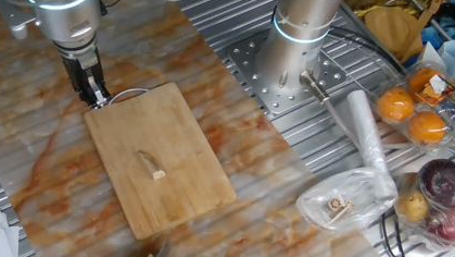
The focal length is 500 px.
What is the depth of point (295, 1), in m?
1.006
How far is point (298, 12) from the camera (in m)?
1.021
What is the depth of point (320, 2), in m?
0.983
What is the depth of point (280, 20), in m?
1.077
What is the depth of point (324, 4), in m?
0.989
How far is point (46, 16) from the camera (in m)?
0.703
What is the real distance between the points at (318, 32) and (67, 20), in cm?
58.1
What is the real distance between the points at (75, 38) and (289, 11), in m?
0.499
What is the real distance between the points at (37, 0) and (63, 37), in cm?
7.3
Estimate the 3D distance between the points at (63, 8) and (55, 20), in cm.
3.0
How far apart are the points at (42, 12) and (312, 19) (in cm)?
57.0
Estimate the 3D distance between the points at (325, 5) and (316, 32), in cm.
7.5
